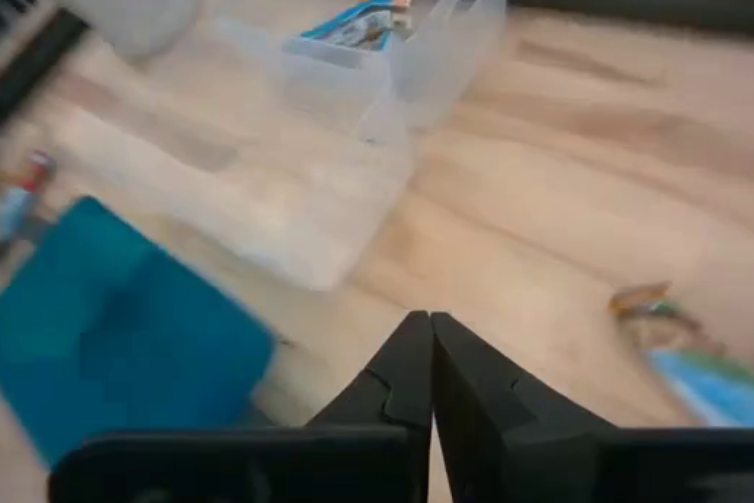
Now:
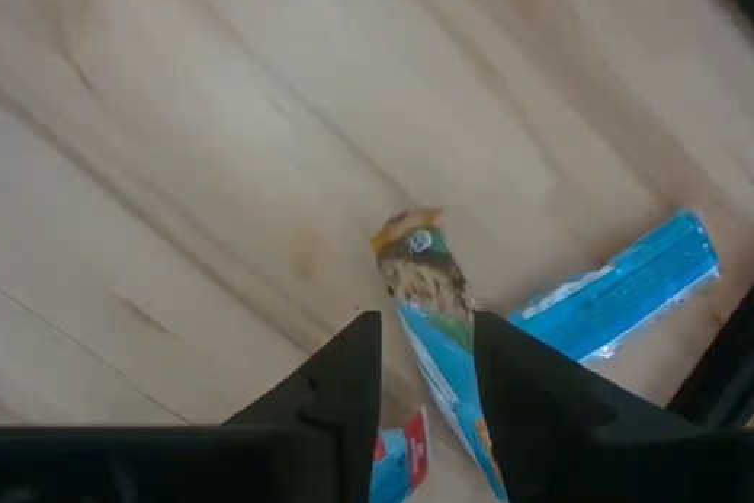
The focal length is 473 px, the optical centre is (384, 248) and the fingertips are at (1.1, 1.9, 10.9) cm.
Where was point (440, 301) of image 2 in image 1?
[681, 342]
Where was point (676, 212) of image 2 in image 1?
out of view
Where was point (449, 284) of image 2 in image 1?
[686, 328]
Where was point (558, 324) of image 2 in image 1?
out of view
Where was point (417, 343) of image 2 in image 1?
[676, 381]
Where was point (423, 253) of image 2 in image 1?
[655, 311]
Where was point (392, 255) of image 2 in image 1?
[630, 318]
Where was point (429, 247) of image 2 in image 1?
[658, 306]
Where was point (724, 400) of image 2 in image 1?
out of view
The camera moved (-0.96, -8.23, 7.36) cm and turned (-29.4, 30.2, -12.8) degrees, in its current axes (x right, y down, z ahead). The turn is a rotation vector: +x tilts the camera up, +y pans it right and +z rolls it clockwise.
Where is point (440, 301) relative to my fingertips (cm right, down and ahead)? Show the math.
Same point in image 1: (681, 342)
Lens distortion: small
Without the rotation = (681, 342) rotated by (29.4, -30.2, 12.8) degrees = (401, 123)
Disparity in y = 123 − 301 = -178 px
Pixels from centre = 123 − 248 = -125 px
Depth = (focal length × move down − pixels from centre × move ahead) ÷ disparity = (473 × (-8.23) − (-125) × 7.36) ÷ (-178) = (-3892.79 − (-920)) ÷ (-178) = -2972.79 ÷ (-178) = 16.7 cm
Right of the camera = (x − centre x) × depth ÷ focal length = (440 − 384) × 16.7 ÷ 473 = 2.0 cm
Down from the camera = (y − centre y) × depth ÷ focal length = (301 − 248) × 16.7 ÷ 473 = 1.9 cm
Offset = (right, down, depth) − fingertips = (2.0, 1.9, 16.7) − (1.1, 1.9, 10.9) = (0.9, 0.0, 5.8) cm
Between the fingers? no
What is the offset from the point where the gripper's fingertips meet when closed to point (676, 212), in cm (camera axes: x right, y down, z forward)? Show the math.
Same point in image 1: out of view, so can't triangulate
Depth by eye ≈ 21.0 cm
Right of the camera = (x − centre x) × depth ÷ focal length = (676 − 384) × 21.0 ÷ 473 = 13.0 cm
Down from the camera = (y − centre y) × depth ÷ focal length = (212 − 248) × 21.0 ÷ 473 = -1.6 cm
Offset = (right, down, depth) − fingertips = (13.0, -1.6, 21.0) − (1.1, 1.9, 10.9) = (11.9, -3.5, 10.1) cm
Between the fingers? no
